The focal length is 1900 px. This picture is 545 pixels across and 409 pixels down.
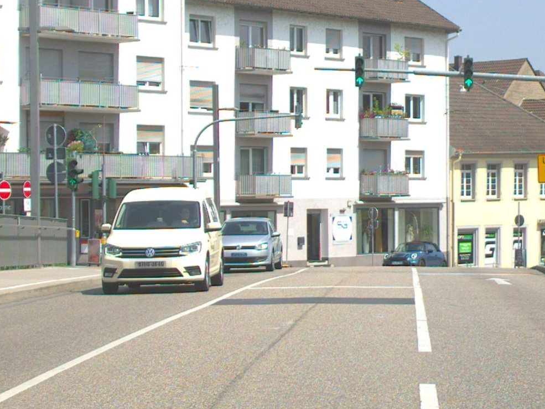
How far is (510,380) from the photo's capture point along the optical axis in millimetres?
14414

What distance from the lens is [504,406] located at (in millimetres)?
12671

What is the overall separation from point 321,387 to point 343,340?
4.76m

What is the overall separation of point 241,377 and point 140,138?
6313 centimetres

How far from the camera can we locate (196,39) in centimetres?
7996

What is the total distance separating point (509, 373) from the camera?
1494cm

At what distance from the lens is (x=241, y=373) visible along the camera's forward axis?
48.3 ft

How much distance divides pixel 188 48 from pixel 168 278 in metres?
48.6

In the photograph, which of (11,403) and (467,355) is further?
(467,355)

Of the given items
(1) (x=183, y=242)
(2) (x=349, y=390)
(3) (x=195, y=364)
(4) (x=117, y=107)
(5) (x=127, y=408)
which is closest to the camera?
(5) (x=127, y=408)

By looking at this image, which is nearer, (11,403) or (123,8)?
(11,403)

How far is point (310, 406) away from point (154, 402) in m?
1.11

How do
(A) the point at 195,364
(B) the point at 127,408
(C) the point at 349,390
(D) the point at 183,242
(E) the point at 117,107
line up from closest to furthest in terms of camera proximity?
(B) the point at 127,408 < (C) the point at 349,390 < (A) the point at 195,364 < (D) the point at 183,242 < (E) the point at 117,107

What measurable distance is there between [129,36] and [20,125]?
6237mm

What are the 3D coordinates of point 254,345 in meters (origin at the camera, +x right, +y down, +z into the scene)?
(-0.17, 1.31, 17.70)

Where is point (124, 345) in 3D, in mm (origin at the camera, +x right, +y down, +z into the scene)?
(-1407, 1328, 18112)

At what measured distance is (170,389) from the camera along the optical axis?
45.1ft

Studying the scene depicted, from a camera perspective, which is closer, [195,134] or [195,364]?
[195,364]

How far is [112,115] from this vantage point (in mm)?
76080

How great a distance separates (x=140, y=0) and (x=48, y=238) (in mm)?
31107

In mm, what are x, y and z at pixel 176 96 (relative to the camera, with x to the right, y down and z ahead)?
(-3989, -4487, 79034)

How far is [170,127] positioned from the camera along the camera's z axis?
78998mm

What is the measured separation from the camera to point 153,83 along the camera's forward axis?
76367 millimetres
